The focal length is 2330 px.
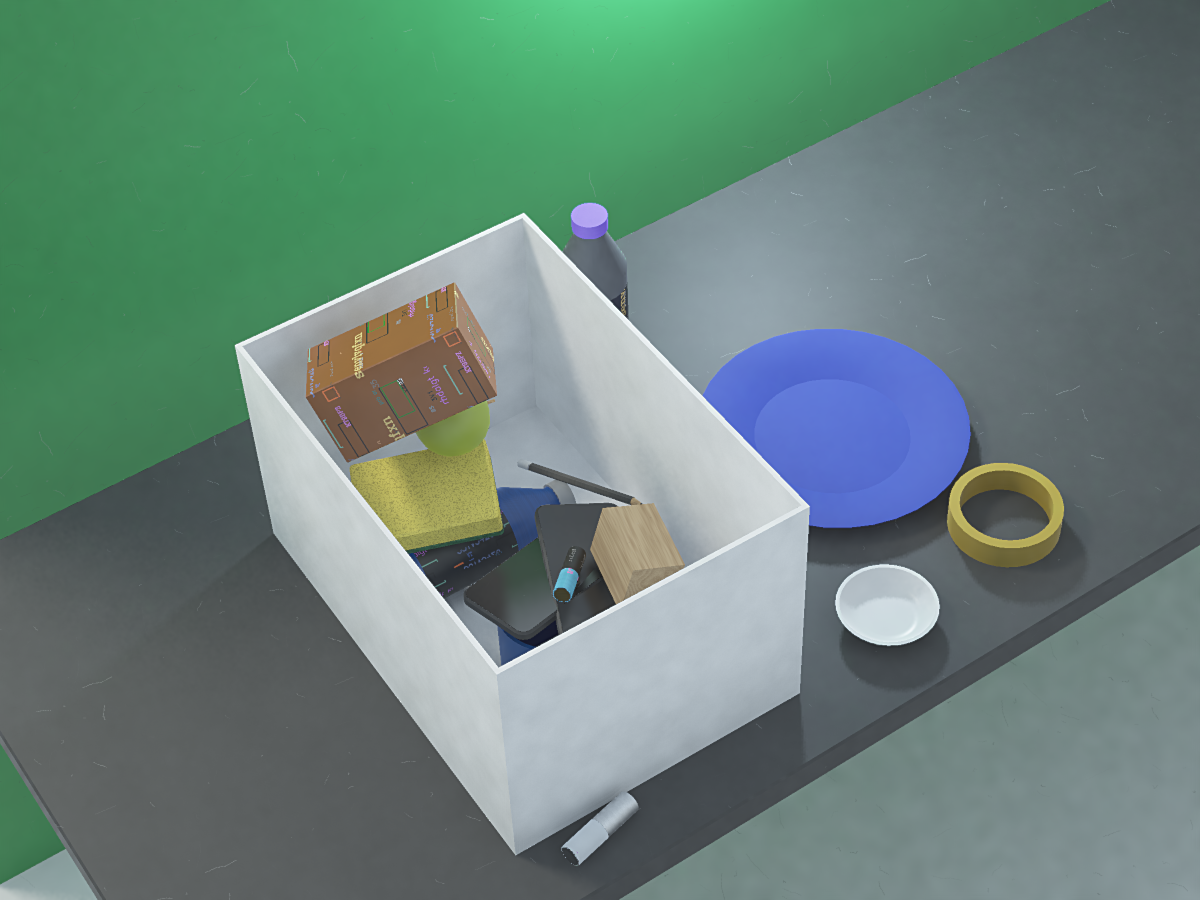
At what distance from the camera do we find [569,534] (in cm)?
180.2

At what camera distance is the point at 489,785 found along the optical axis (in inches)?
66.74

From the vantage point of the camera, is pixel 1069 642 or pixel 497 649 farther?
pixel 1069 642

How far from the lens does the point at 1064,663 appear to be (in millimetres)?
2586

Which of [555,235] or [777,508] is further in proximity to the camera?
[555,235]

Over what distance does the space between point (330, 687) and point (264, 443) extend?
0.198 metres

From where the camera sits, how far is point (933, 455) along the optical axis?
1.957 m

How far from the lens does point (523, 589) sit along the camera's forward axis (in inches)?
69.49

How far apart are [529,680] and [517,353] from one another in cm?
45.0

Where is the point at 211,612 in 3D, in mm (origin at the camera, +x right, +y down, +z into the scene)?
(-313, 131, 1882)

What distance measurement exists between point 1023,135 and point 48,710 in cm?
107.0

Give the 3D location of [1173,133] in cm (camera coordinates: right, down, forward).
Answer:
(55.2, -30.5, 224.5)

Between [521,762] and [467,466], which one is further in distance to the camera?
[467,466]

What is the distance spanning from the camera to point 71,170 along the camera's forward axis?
75.27 inches

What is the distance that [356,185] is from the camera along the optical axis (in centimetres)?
211.1

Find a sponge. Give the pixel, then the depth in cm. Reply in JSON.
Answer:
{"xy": [432, 497], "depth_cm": 181.7}

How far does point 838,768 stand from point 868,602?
0.676 metres

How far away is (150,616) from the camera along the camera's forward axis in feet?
6.171
